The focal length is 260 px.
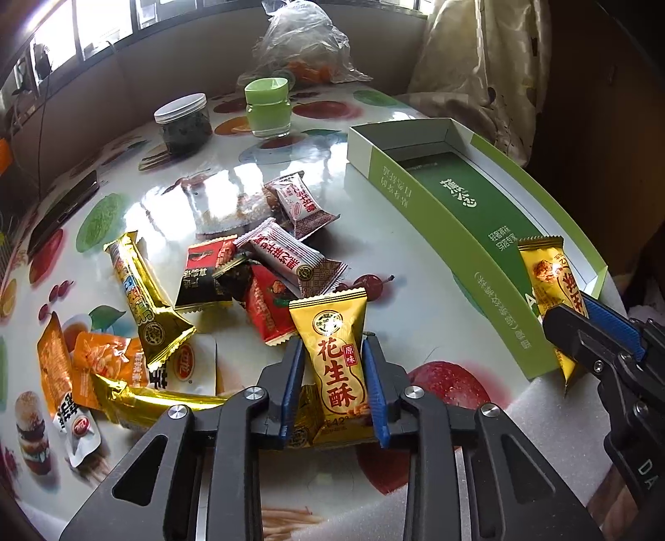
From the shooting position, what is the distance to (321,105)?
32.1 cm

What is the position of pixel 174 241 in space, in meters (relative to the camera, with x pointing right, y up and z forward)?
(-0.122, 0.030, 0.172)

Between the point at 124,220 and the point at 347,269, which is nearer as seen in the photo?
the point at 347,269

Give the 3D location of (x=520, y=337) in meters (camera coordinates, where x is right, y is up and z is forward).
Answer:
(0.115, -0.035, 0.121)

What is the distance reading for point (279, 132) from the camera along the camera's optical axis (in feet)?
0.844

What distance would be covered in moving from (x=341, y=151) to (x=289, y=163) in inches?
2.22

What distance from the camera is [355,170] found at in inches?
8.65

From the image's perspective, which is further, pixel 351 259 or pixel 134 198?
pixel 134 198

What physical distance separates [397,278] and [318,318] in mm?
67

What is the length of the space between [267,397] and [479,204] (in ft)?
0.747

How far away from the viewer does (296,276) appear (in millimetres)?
138

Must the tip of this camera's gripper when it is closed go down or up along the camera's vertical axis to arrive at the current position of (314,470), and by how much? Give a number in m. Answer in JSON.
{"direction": "down", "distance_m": 0.059}

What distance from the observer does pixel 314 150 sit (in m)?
0.240

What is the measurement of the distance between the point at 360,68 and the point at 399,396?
0.705 metres

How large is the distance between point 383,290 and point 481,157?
21.1cm

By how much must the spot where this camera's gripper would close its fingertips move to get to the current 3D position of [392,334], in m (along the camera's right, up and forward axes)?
(0.035, 0.004, 0.009)

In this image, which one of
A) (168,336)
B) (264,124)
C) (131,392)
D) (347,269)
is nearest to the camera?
(131,392)

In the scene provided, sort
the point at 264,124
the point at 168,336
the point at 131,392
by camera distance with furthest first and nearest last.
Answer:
the point at 264,124 > the point at 168,336 > the point at 131,392

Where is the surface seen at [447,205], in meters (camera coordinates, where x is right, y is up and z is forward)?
(0.100, 0.063, 0.196)

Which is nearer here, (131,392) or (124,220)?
(131,392)

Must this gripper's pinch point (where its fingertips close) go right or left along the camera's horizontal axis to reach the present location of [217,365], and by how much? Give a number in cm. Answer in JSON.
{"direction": "left", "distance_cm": 6.2}

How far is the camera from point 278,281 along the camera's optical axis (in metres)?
0.137

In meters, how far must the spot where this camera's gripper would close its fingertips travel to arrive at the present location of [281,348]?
0.027

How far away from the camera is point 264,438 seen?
64mm

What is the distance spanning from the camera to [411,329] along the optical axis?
14.1 cm

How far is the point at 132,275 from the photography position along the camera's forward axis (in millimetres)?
127

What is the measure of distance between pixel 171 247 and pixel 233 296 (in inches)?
3.30
